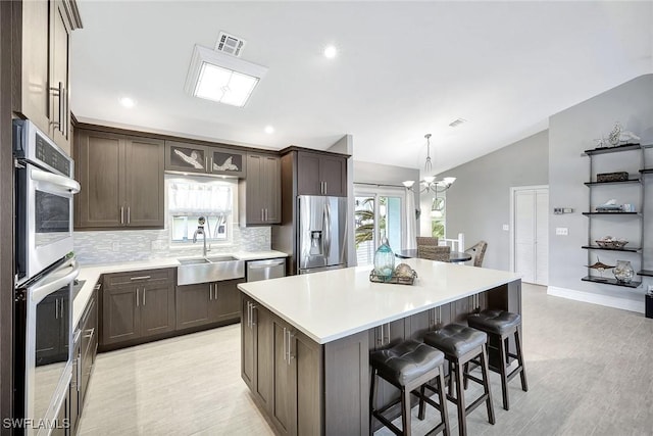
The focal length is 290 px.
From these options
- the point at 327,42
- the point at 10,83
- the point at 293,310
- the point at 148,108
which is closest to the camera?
the point at 10,83

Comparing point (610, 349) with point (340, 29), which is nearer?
point (340, 29)

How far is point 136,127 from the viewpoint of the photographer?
3520 millimetres

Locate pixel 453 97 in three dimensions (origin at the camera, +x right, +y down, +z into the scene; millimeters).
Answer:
(1745, -1654, 3930)

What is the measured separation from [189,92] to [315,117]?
1596mm

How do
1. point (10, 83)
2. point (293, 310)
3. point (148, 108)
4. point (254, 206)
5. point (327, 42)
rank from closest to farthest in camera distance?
1. point (10, 83)
2. point (293, 310)
3. point (327, 42)
4. point (148, 108)
5. point (254, 206)

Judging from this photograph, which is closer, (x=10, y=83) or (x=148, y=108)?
(x=10, y=83)

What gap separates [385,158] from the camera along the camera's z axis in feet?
19.6

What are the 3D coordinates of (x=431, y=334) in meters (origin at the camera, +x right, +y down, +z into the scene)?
(0.73, 0.82, 2.01)

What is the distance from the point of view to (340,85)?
3.33 metres

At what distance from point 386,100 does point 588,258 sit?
4240 mm

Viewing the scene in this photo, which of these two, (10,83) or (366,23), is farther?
(366,23)

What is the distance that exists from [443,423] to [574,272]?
4.69 meters

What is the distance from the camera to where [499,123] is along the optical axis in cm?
505

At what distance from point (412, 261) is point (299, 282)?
150cm

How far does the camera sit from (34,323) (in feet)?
2.94

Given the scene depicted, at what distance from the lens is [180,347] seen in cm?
315

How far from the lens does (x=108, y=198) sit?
3188mm

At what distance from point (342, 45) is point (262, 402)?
10.1ft

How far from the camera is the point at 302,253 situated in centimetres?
407

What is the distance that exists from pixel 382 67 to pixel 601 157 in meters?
4.05

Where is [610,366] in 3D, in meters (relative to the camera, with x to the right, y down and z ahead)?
(2.69, 1.40, 2.71)

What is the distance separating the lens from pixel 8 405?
81 centimetres
